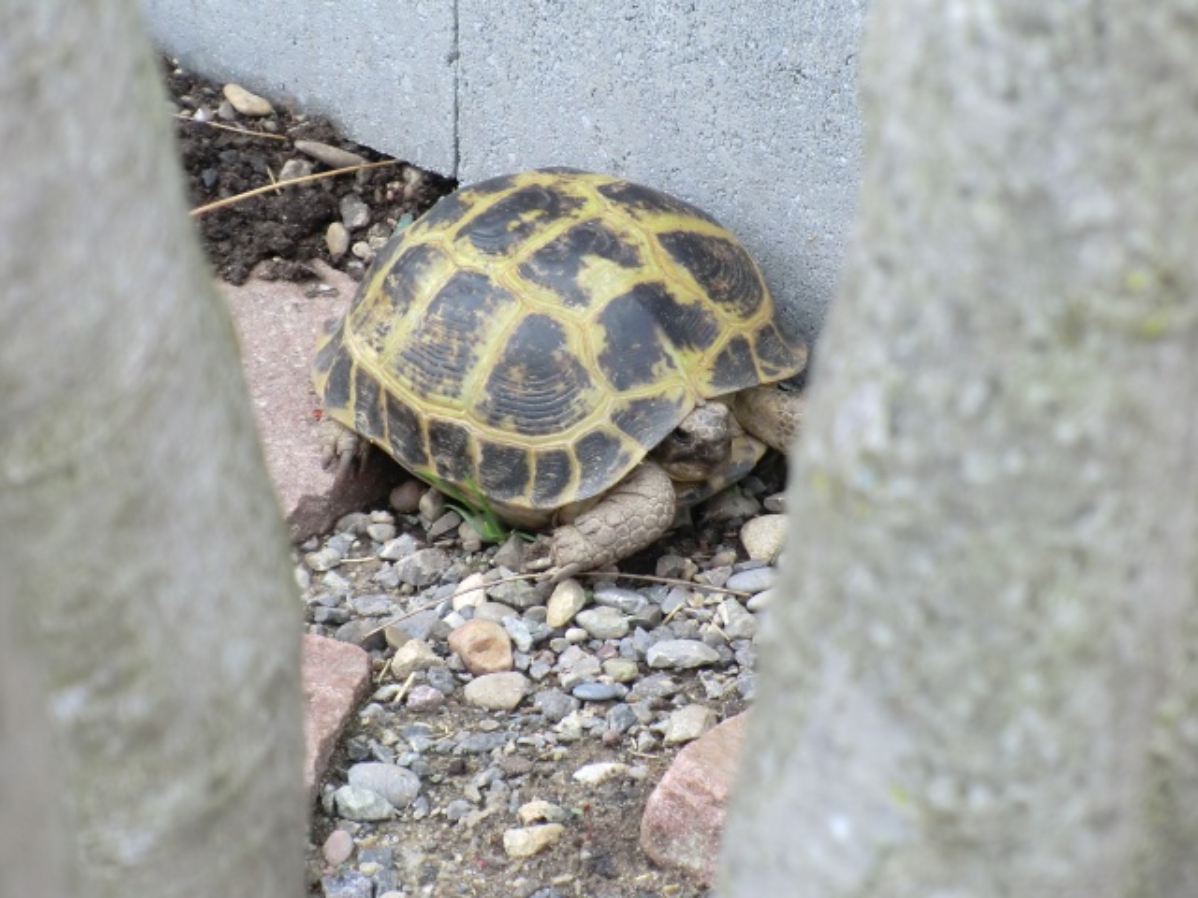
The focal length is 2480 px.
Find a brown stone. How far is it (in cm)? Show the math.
Position in the image: (294, 397)
Endpoints: (272, 281), (328, 528)
Size in the image = √((328 − 272)² + (528 − 281)²) = 253 px
True size ≈ 9.9 cm
Distance from the camera = focal length × true size ÷ size in the image = 2480 × 9.9 ÷ 253 = 97.0 cm
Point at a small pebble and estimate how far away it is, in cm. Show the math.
Position in the image: (680, 653)
Endpoints: (646, 655), (717, 653)
Size in the image = √((717 − 646)² + (655 − 653)²) = 71 px
True size ≈ 2.3 cm
Distance from the camera = focal length × true size ÷ size in the image = 2480 × 2.3 ÷ 71 = 80.3 cm
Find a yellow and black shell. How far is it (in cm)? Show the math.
Position in the image: (549, 337)
Endpoints: (317, 386), (766, 289)
Size in the image = √((766 − 317)² + (386 − 289)²) = 459 px
True size ≈ 16.2 cm
Distance from the camera = focal length × true size ÷ size in the image = 2480 × 16.2 ÷ 459 = 87.5 cm
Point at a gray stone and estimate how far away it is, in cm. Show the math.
Position in the image: (386, 782)
Endpoints: (349, 771), (418, 792)
Size in the image = √((418 − 349)² + (792 − 771)²) = 72 px
True size ≈ 2.2 cm
Distance from the camera = focal length × true size ÷ size in the image = 2480 × 2.2 ÷ 72 = 75.8 cm
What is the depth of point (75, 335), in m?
0.461
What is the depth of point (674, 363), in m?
0.864
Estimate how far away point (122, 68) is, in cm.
46.1
